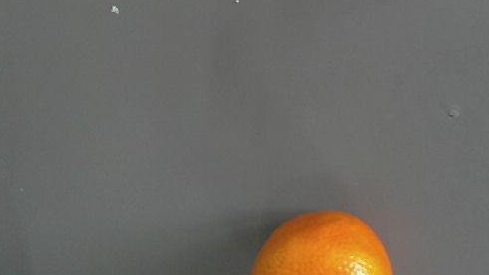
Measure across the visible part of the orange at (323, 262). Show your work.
Real span ~ 6.6 cm
Edges: (255, 262), (389, 262)
Apparent span = 389 - 255 = 134 px
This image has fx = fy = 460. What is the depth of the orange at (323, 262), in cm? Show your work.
Depth = focal length * real span / apparent span = 460 * 6.6 / 134 = 22.7 cm
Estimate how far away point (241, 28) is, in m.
0.281
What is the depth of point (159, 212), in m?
0.285
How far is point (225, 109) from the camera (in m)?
0.280
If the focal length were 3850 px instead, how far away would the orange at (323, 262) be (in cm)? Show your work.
Depth = focal length * real span / apparent span = 3850 * 6.6 / 134 = 189.6 cm
